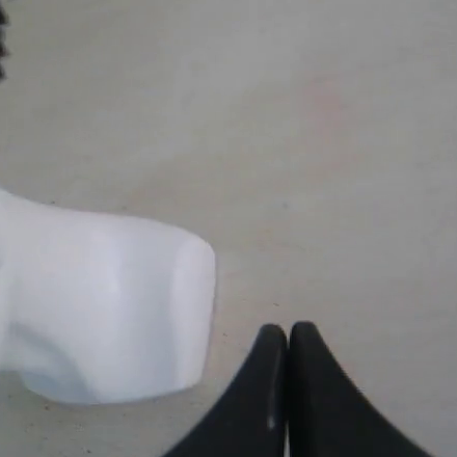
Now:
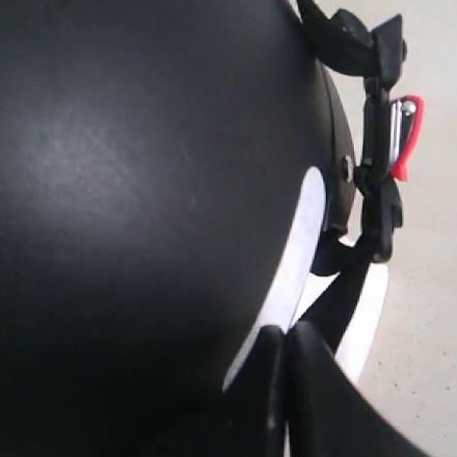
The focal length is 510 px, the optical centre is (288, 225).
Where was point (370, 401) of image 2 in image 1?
[219, 372]
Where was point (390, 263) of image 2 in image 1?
[214, 242]
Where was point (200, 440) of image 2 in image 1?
on the gripper
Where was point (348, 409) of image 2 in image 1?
on the gripper
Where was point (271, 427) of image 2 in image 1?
on the gripper
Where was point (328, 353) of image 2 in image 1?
on the gripper
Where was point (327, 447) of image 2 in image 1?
on the gripper
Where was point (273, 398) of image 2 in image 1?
on the gripper
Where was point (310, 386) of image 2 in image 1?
on the gripper
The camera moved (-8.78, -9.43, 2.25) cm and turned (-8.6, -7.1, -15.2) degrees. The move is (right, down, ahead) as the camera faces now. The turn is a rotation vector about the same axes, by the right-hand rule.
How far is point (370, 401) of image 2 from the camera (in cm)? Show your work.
In image 1: (219, 372)
Lens distortion: small
Without the rotation = (219, 372) rotated by (8.6, 7.1, 15.2) degrees = (258, 278)
Shift in y = 278 - 401 = -123 px
Pixels from centre = 278 - 225 = 53 px
Depth = (focal length × move down - pixels from centre × move ahead) / shift = (510 × (-9.43) - 53 × 2.25) / (-123) = (-4809.3 - 119.25) / (-123) = -4928.55 / (-123) = 40.1 cm
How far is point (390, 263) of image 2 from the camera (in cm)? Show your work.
In image 1: (214, 242)
Lens distortion: small
Without the rotation = (214, 242) rotated by (8.6, 7.1, 15.2) degrees = (285, 154)
Shift in y = 154 - 263 = -109 px
Pixels from centre = 154 - 225 = -71 px
Depth = (focal length × move down - pixels from centre × move ahead) / shift = (510 × (-9.43) - (-71) × 2.25) / (-109) = (-4809.3 - (-159.75)) / (-109) = -4649.55 / (-109) = 42.7 cm
